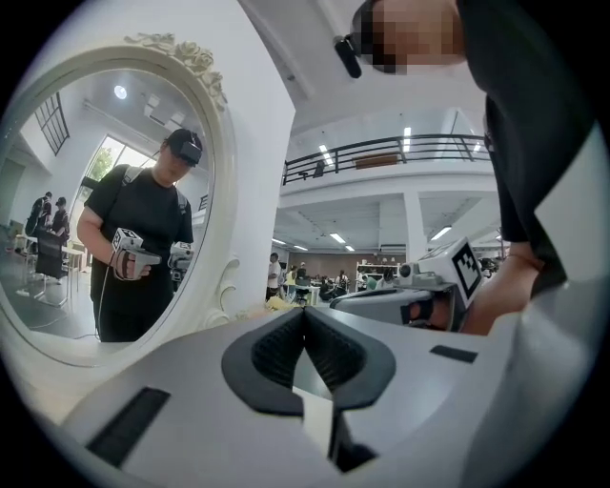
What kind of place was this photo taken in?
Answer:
It was taken in a large, bright indoor workspace with white walls and an upper level.
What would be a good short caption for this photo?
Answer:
Hand-held gripper beside an ornate mirror
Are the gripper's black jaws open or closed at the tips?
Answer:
Closed at the tips
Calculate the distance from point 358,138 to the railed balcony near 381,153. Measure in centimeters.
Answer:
117
